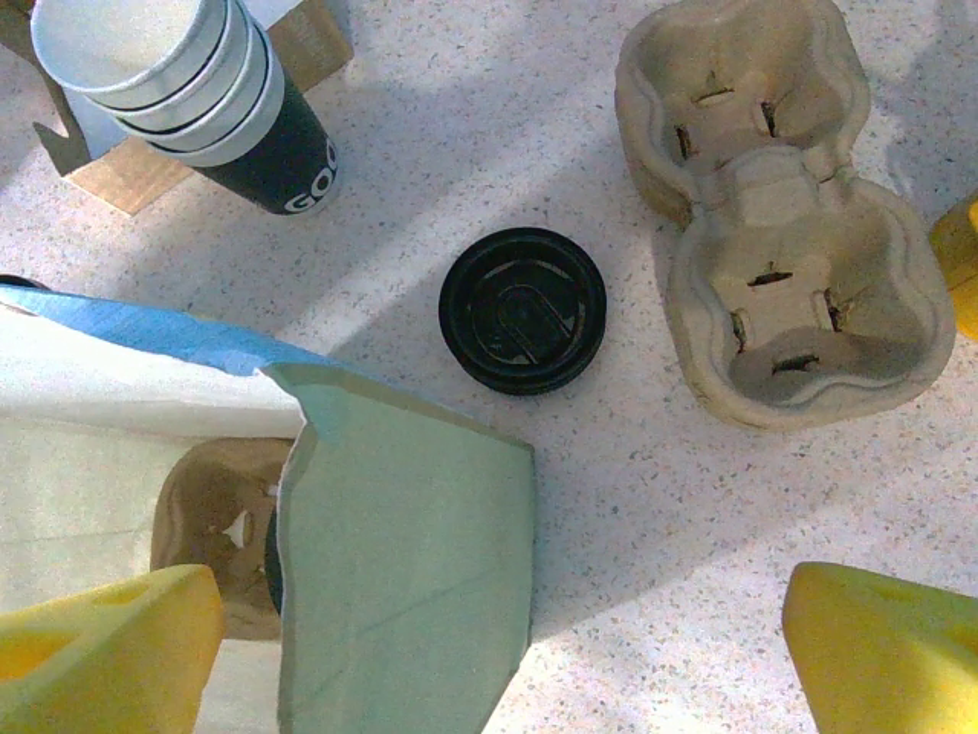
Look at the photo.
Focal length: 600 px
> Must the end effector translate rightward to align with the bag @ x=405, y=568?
No.
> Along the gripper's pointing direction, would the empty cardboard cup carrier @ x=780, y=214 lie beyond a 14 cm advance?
Yes.
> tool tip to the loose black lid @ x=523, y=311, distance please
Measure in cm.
Roughly 25.4 cm.
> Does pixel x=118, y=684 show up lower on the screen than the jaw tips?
Yes.
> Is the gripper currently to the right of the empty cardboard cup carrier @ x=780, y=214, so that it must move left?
No.
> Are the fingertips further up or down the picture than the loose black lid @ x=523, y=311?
Down.
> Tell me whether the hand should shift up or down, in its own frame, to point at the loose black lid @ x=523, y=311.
Down.
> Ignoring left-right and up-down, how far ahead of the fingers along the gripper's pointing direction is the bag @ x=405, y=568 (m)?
Roughly 0.035 m.
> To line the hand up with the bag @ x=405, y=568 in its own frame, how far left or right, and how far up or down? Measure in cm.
2.1 cm left and 2.8 cm down.
